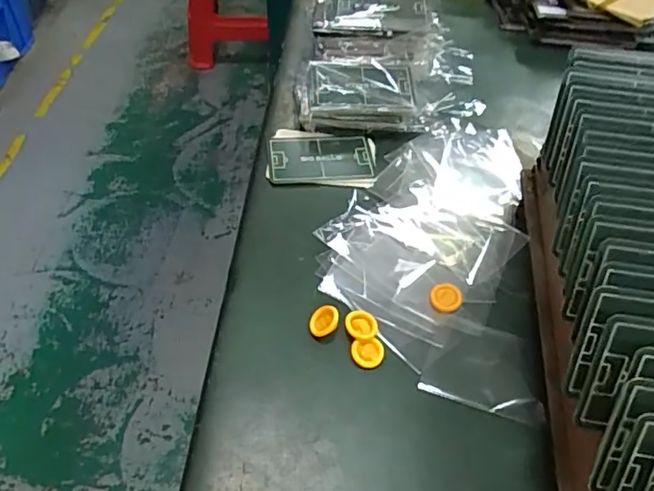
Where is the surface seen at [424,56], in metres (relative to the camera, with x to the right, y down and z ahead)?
(0.088, -0.172, 0.506)

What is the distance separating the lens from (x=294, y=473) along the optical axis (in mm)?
277

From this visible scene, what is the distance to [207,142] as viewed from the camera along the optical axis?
5.423 feet

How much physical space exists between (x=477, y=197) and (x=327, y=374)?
237 millimetres

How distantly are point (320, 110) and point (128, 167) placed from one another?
4.154 feet

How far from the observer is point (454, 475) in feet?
0.920

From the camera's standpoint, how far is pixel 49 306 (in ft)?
3.977

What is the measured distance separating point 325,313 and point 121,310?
39.85 inches

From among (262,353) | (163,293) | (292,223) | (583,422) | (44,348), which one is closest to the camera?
(583,422)

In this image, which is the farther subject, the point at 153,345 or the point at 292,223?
the point at 153,345

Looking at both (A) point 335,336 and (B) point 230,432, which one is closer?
(B) point 230,432

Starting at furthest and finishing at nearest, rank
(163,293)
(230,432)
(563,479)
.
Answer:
1. (163,293)
2. (230,432)
3. (563,479)

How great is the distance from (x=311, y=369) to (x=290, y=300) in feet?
0.165

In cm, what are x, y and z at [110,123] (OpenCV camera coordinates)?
(-69.0, -38.3, 170.0)

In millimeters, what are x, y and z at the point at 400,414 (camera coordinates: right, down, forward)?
(42, 97, 303)

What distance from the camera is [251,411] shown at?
29.8cm

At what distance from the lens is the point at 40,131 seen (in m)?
1.675

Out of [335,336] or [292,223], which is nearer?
[335,336]

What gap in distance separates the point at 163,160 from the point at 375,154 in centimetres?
125.0

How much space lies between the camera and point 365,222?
0.390m

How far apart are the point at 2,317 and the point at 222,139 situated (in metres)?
0.804

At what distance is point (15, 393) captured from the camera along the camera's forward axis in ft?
3.506

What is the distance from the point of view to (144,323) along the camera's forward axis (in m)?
1.203
